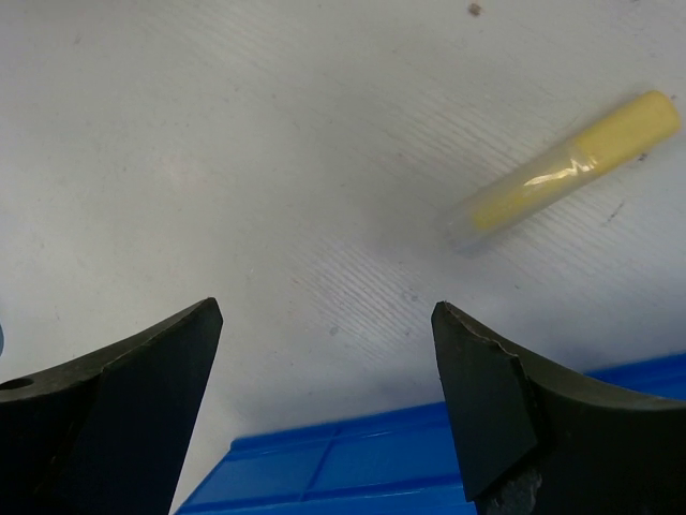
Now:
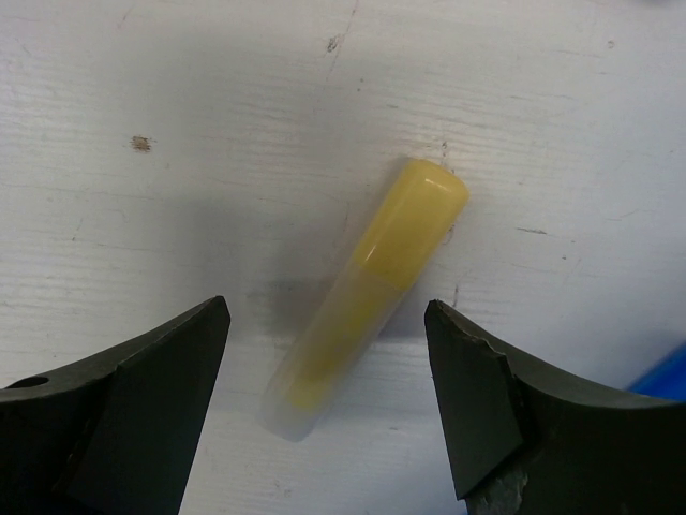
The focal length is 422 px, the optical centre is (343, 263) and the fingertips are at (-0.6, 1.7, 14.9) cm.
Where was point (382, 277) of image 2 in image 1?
[588, 155]
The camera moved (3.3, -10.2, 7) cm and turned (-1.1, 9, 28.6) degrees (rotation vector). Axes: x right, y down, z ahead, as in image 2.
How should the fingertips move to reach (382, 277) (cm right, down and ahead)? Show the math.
Same point in image 1: (588, 155)
Lens distortion: small
Corrected for the turn = (588, 155) rotated by (1.1, -9, -28.6) degrees = (433, 71)
Shift in y = 71 − 277 = -206 px
Pixels from centre = 71 − 263 = -192 px
Depth = (focal length × move down − pixels from centre × move ahead) / shift = (422 × (-10.2) − (-192) × 7) / (-206) = (-4304.4 − (-1344)) / (-206) = -2960.4 / (-206) = 14.4 cm
Right of the camera = (x − centre x) × depth / focal length = (382 − 343) × 14.4 / 422 = 1.3 cm
Down from the camera = (y − centre y) × depth / focal length = (277 − 263) × 14.4 / 422 = 0.5 cm
From the fingertips = (right, down, depth) − fingertips = (1.3, 0.5, 14.4) − (-0.6, 1.7, 14.9) = (1.9, -1.2, -0.5) cm
Would closing now pinch that exact spot? maybe
